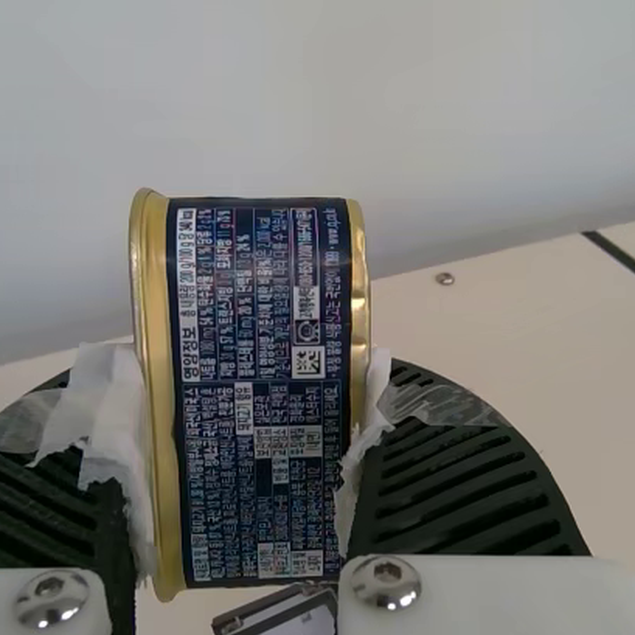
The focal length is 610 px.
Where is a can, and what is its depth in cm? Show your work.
Location: (252, 325)
Endpoints: (244, 199), (268, 583)
Size in the image = sqrt((268 - 244)^2 + (583 - 199)^2) = 385 px
Actual size: about 7.9 cm
Distance = focal length * actual size / size in the image = 610 * 7.9 / 385 = 12.5 cm
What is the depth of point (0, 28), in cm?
31.1
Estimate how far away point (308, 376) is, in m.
0.12
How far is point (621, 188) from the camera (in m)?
0.60
